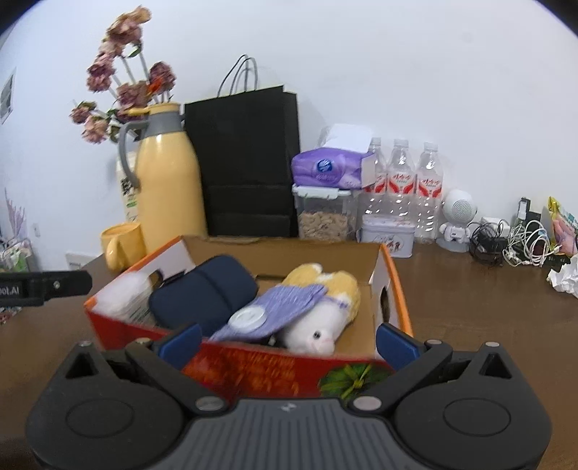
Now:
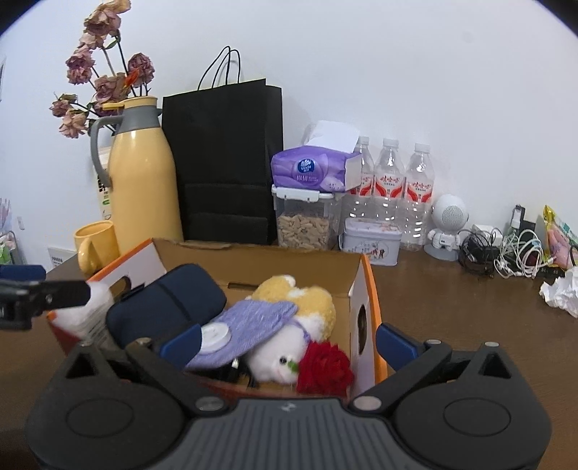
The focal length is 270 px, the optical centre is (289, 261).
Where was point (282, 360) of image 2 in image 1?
[316, 335]
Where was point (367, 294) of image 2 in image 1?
[389, 276]
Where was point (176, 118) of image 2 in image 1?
[198, 123]
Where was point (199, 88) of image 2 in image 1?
[219, 95]
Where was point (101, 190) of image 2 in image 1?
[125, 193]
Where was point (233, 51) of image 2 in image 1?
[249, 60]
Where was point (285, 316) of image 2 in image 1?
[316, 295]
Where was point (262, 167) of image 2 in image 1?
[283, 168]
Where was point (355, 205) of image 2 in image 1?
[370, 202]
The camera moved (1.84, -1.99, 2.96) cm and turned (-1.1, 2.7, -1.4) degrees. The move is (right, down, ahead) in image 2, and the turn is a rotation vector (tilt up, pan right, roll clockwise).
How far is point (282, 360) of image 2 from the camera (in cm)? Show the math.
Match in image 1: (316, 335)
Lens distortion: too large to triangulate
Depth ≈ 22.5 cm
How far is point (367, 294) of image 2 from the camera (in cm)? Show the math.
Match in image 1: (389, 276)
Lens distortion: small
Corrected for the turn = (389, 276) rotated by (1.1, -2.7, 1.4) degrees = (374, 273)
Shift in y = 273 − 294 = -21 px
Pixels from centre = 273 − 261 = 12 px
Depth = (focal length × move down − pixels from centre × move ahead) / shift = (270 × (-1.99) − 12 × 2.96) / (-21) = (-537.3 − 35.52) / (-21) = -572.82 / (-21) = 27.3 cm
